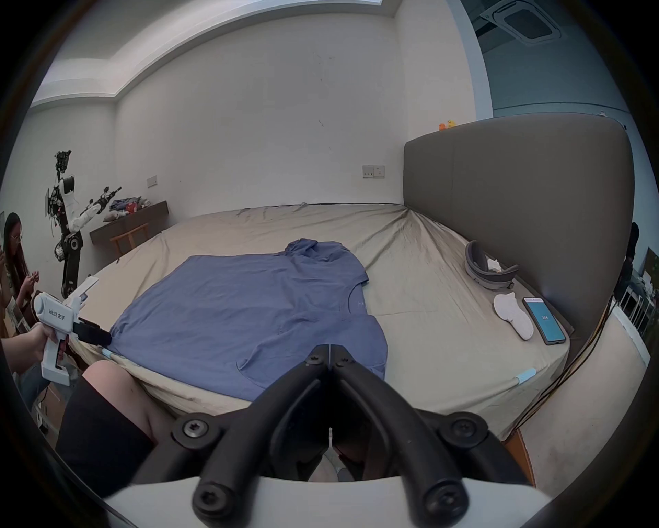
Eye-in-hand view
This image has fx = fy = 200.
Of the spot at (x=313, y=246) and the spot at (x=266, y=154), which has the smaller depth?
spot at (x=313, y=246)
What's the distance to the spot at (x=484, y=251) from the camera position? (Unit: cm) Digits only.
56.7
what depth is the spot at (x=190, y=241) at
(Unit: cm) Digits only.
87.5
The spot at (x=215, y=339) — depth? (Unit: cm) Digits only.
30.7
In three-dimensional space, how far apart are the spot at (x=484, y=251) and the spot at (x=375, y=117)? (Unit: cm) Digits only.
124.8
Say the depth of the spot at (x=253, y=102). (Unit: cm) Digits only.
112.2
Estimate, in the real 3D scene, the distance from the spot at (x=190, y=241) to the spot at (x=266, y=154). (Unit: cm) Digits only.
90.8
